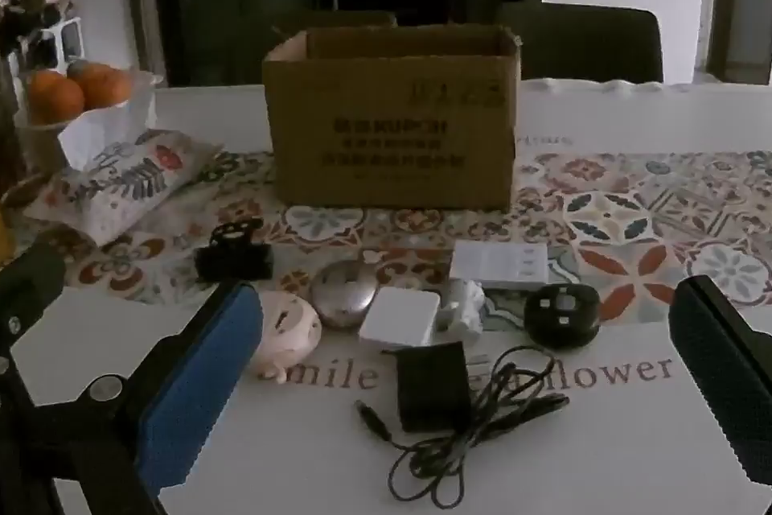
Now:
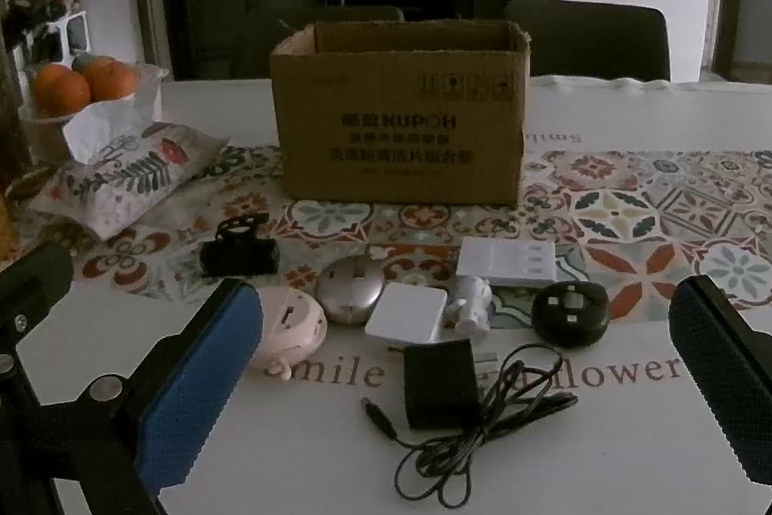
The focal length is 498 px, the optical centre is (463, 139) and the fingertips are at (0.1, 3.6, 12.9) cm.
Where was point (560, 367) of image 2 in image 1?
[553, 368]
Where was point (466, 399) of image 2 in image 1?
[459, 401]
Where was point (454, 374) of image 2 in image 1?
[447, 376]
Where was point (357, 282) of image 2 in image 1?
[350, 286]
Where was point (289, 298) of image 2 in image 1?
[284, 303]
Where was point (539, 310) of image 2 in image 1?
[532, 312]
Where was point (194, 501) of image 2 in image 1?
[192, 502]
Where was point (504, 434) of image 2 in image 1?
[496, 434]
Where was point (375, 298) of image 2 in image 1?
[368, 302]
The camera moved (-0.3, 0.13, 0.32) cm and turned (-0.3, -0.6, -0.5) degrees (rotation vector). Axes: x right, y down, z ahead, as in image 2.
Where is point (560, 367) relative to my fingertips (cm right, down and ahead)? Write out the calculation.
In image 1: (553, 368)
Lens distortion: too large to triangulate
Depth by eye ≈ 29.1 cm
Right of the camera ≈ 6.2 cm
Down from the camera ≈ 14.6 cm
From the fingertips = (right, down, depth) − fingertips = (6.2, 14.6, 29.1) − (0.1, 3.6, 12.9) = (6.1, 11.0, 16.2) cm
If I closed now, would that point be between the fingertips? no
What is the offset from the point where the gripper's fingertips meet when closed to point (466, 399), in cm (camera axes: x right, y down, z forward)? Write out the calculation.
In image 1: (459, 401)
Lens distortion: too large to triangulate
Depth by eye ≈ 23.8 cm
Right of the camera ≈ 0.2 cm
Down from the camera ≈ 13.8 cm
From the fingertips = (right, down, depth) − fingertips = (0.2, 13.8, 23.8) − (0.1, 3.6, 12.9) = (0.1, 10.2, 10.9) cm
If I closed now, would that point be between the fingertips? no
